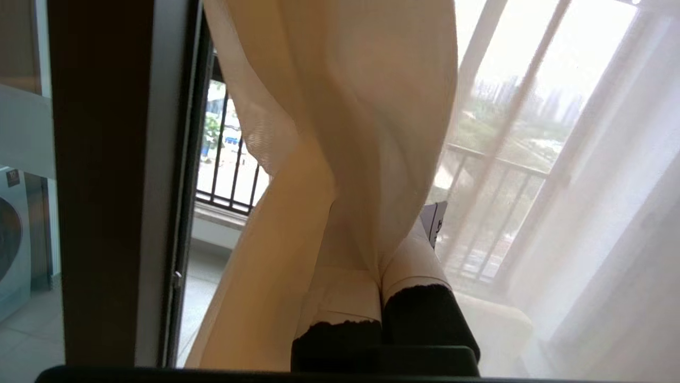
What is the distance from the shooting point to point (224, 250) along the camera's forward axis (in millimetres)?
1953

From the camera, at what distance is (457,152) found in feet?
6.101

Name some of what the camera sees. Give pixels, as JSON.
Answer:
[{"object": "curtains", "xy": [340, 133]}]
